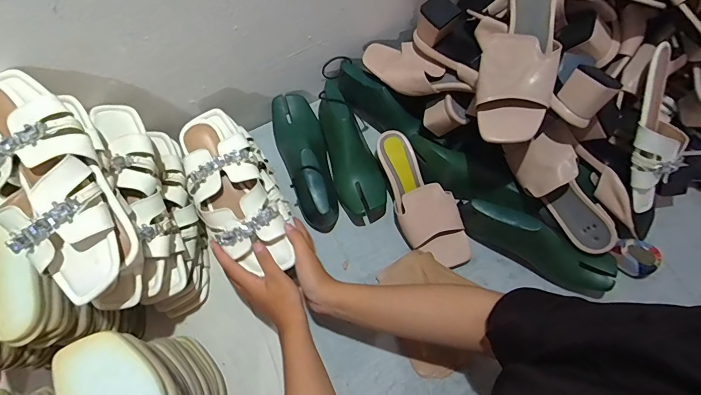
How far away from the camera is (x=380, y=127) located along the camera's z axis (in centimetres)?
68.0

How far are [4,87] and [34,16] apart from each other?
0.081 metres

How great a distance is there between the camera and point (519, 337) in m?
0.357

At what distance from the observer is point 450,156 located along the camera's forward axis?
0.592 meters

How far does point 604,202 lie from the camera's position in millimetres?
577

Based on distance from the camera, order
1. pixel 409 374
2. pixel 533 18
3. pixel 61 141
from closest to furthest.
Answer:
pixel 61 141 → pixel 533 18 → pixel 409 374

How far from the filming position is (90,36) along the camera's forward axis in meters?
0.418

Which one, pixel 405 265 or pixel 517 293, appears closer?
pixel 517 293

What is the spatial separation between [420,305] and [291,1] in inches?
16.88

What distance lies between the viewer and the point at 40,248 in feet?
1.236

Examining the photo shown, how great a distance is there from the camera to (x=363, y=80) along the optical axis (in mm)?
639

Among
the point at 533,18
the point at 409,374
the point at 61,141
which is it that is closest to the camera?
the point at 61,141

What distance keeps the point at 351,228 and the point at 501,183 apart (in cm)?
25.1

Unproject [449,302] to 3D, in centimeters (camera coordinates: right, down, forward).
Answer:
(11.5, 12.2, 44.4)

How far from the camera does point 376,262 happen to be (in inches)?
24.31

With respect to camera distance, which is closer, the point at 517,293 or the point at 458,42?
the point at 517,293

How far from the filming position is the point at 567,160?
1.704ft

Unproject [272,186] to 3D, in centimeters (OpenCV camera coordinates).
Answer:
(-11.5, -1.6, 55.9)

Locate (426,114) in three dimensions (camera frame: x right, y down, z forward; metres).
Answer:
(0.122, -0.133, 0.611)

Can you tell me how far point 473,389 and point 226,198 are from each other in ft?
1.437

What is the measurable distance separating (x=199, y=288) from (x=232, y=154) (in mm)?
209

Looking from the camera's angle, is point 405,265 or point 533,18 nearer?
point 533,18
